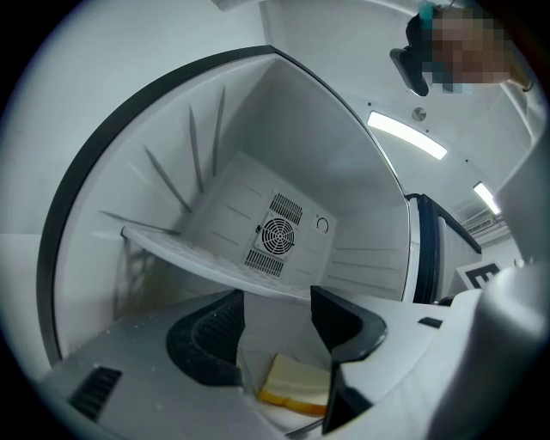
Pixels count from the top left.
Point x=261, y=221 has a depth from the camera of 27.1 cm.
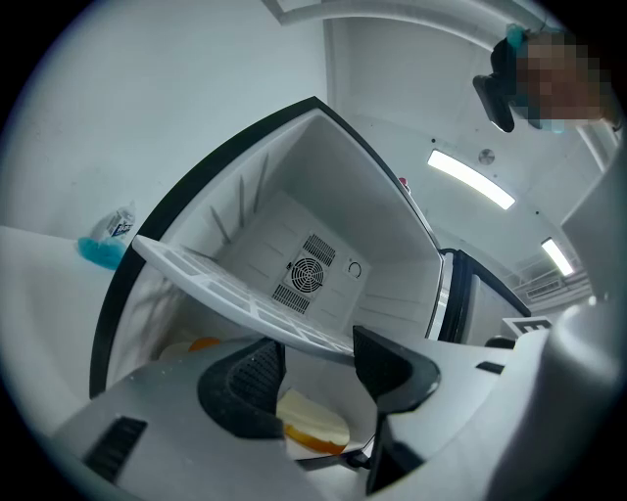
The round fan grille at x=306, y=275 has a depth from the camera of 32.8 cm.
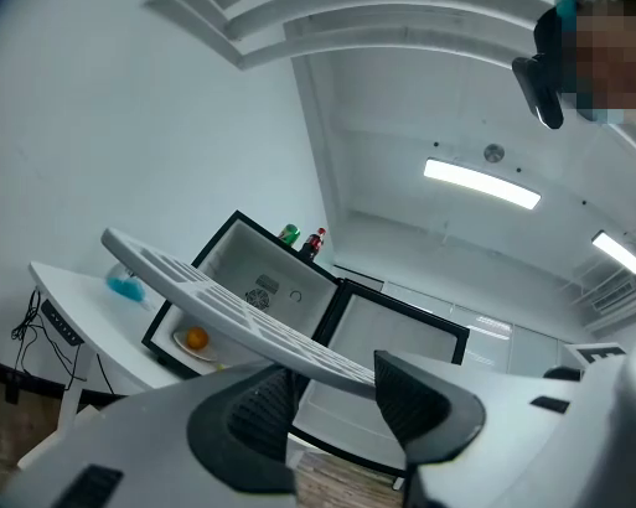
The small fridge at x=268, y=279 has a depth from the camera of 70.9 cm.
